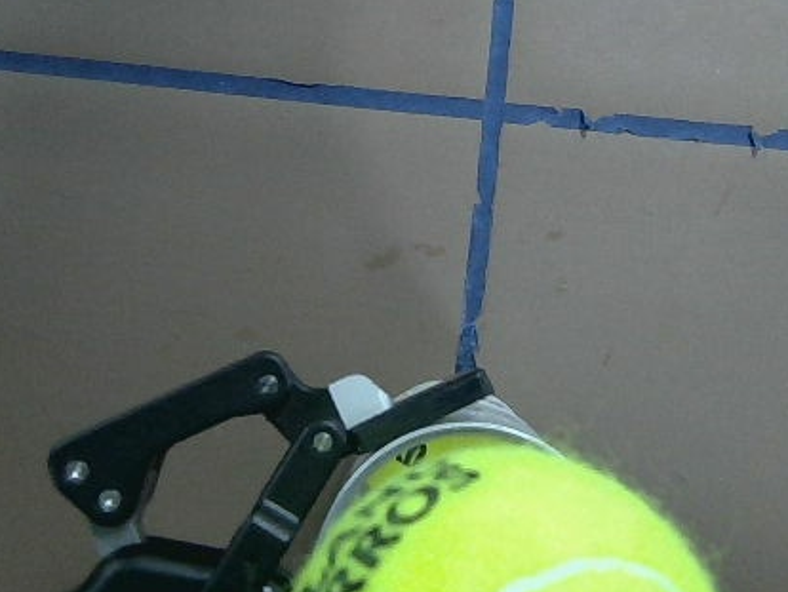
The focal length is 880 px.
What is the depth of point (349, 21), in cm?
43.4
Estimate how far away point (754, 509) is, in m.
0.410
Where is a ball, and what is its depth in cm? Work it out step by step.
Position in the image: (501, 566)
Endpoints: (305, 567), (703, 567)
Apparent size = 703 - 305 = 398 px
Physical size ~ 6.8 cm
Distance = focal length * physical size / apparent size = 880 * 6.8 / 398 = 15.0 cm
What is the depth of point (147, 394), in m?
0.422
